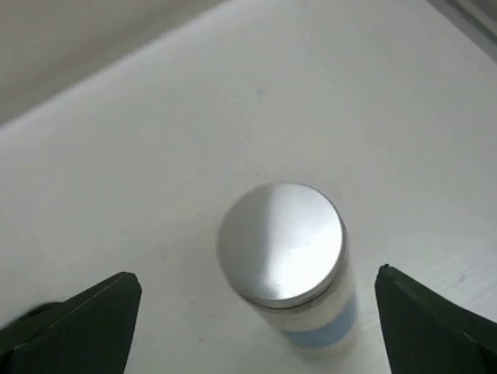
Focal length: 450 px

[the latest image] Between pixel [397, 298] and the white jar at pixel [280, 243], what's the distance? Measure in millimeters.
77 mm
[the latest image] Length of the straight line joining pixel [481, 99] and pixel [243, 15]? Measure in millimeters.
256 mm
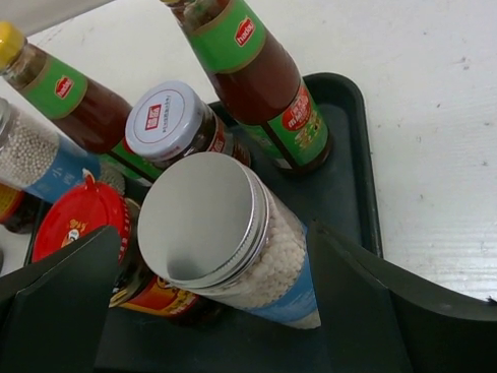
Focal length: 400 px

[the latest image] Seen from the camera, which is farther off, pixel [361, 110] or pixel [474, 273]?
Pixel [361, 110]
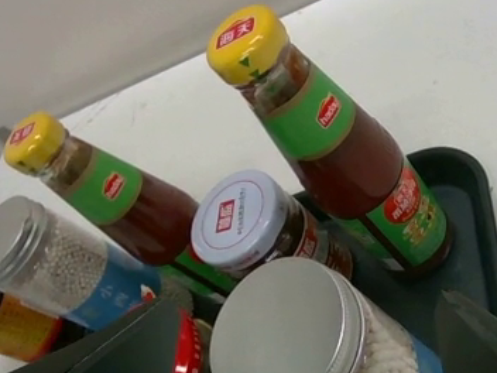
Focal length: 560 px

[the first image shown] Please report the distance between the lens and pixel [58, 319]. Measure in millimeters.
100 mm
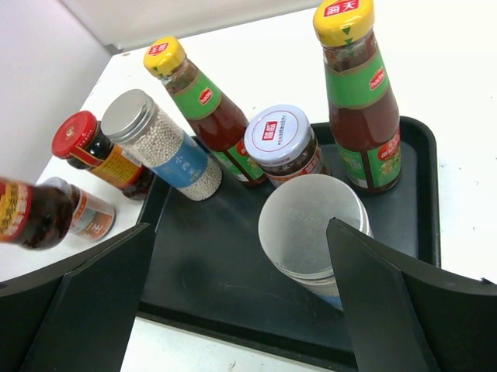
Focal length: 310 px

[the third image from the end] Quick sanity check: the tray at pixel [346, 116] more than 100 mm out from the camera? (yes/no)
Yes
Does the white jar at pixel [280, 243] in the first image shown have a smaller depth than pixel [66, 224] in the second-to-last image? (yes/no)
Yes
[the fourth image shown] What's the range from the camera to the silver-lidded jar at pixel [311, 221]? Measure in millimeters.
161 mm
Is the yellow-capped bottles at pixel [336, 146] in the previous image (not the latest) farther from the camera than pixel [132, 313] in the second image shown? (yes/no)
No
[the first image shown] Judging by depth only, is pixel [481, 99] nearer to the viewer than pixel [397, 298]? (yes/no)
No
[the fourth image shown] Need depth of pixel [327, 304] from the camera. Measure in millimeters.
277 mm
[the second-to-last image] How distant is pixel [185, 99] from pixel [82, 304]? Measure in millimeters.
301 mm
